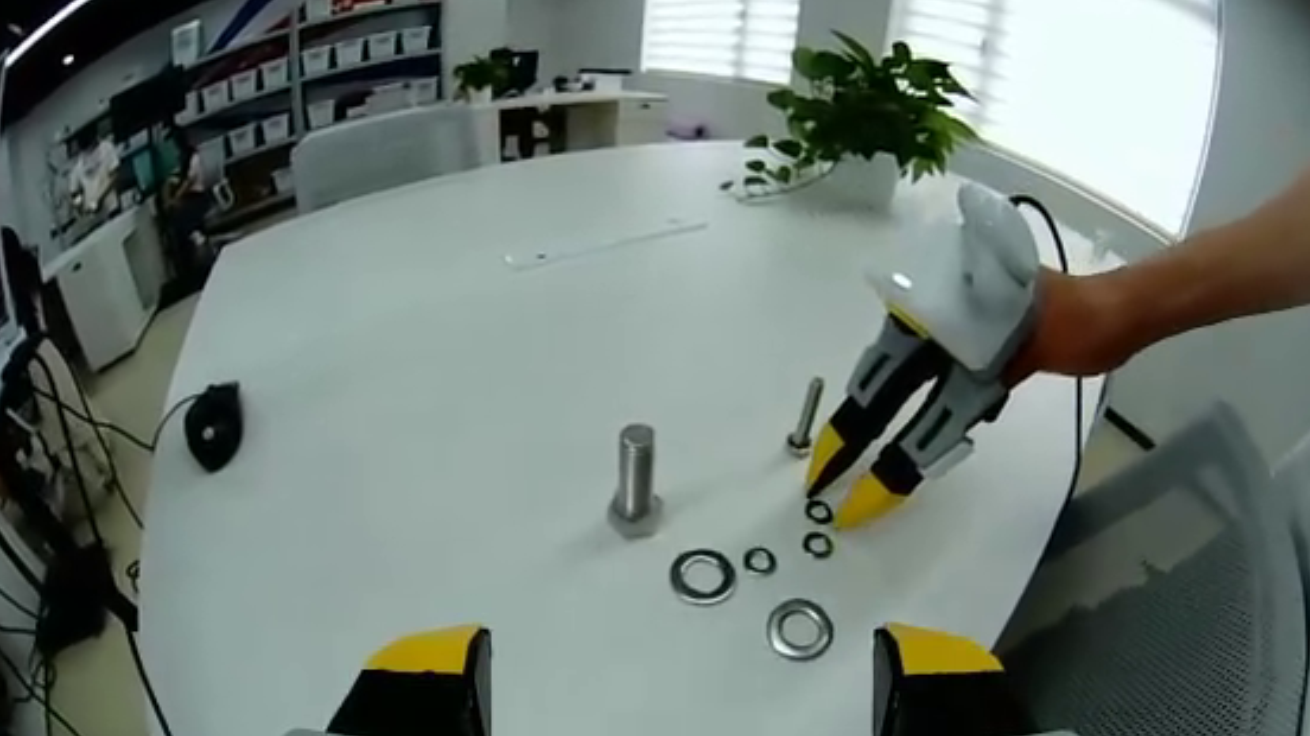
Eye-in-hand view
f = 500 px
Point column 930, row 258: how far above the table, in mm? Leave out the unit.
174

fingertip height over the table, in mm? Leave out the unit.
121

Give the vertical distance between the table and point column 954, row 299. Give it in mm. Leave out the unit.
163

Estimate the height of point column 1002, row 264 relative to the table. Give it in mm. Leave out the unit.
187

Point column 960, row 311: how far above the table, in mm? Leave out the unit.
159

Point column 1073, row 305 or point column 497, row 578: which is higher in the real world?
point column 1073, row 305

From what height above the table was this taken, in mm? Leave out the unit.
240

